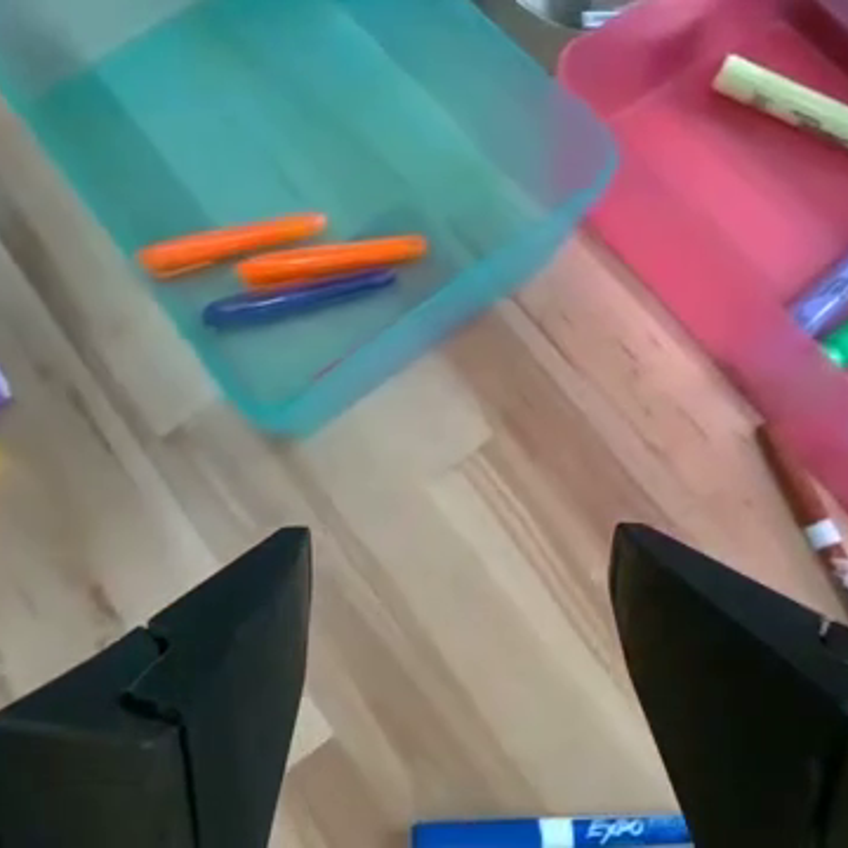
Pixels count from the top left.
To center on the brown pen near (813, 540), the arm must translate right.
